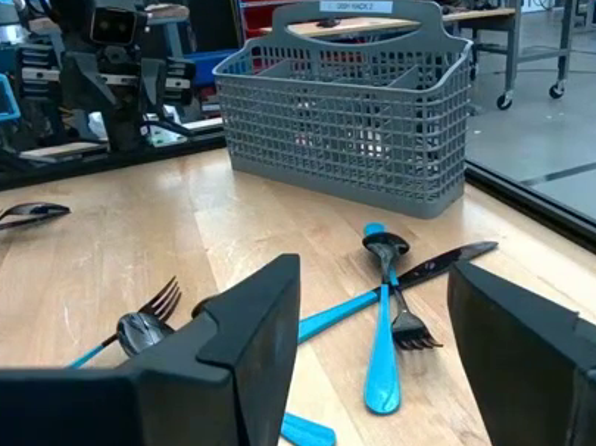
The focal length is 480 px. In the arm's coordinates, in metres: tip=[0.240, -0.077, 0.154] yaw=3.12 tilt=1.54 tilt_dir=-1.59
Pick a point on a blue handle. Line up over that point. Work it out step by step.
Blue handle: pixel (299, 429)
Where the gripper would land: below the image
Offset right in the image ≈ -0.047 m
Offset up in the image ≈ 0.101 m
Image right, in the arm's axes = (cos(yaw), sin(yaw)) = (cos(3.12), sin(3.12)) = (-1.000, 0.022)
Image up, in the arm's axes = (-sin(yaw), cos(yaw)) = (-0.022, -1.000)
Move = offset right * image right + offset up * image up = -0.047 * (-1.000, 0.022) + 0.101 * (-0.022, -1.000) = (0.045, -0.102) m
New position = tip + move = (0.240, -0.077) + (0.045, -0.102) = (0.285, -0.179) m
Length of the move = sqrt(0.045^2 + (-0.102)^2) = 0.111 m
Already lined up (within 0.02 m)? 0.111 >= 0.02, so no
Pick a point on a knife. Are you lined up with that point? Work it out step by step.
Knife: pixel (317, 321)
Where the gripper would land: below the image
Offset right in the image ≈ -0.039 m
Offset up in the image ≈ 0.189 m
Image right, in the arm's axes = (cos(yaw), sin(yaw)) = (cos(3.12), sin(3.12)) = (-1.000, 0.022)
Image up, in the arm's axes = (-sin(yaw), cos(yaw)) = (-0.022, -1.000)
Move = offset right * image right + offset up * image up = -0.039 * (-1.000, 0.022) + 0.189 * (-0.022, -1.000) = (0.035, -0.190) m
New position = tip + move = (0.240, -0.077) + (0.035, -0.190) = (0.275, -0.267) m
Length of the move = sqrt(0.035^2 + (-0.190)^2) = 0.193 m
Lined up (within 0.02 m)? 0.193 >= 0.02, so no
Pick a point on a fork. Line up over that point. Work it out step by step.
Fork: pixel (169, 299)
Where the gripper would land: below the image
Offset right in the image ≈ -0.160 m
Offset up in the image ≈ 0.228 m
Image right, in the arm's axes = (cos(yaw), sin(yaw)) = (cos(3.12), sin(3.12)) = (-1.000, 0.022)
Image up, in the arm's axes = (-sin(yaw), cos(yaw)) = (-0.022, -1.000)
Move = offset right * image right + offset up * image up = -0.160 * (-1.000, 0.022) + 0.228 * (-0.022, -1.000) = (0.155, -0.232) m
New position = tip + move = (0.240, -0.077) + (0.155, -0.232) = (0.395, -0.309) m
Length of the move = sqrt(0.155^2 + (-0.232)^2) = 0.279 m
Already lined up (within 0.02 m)? 0.279 >= 0.02, so no
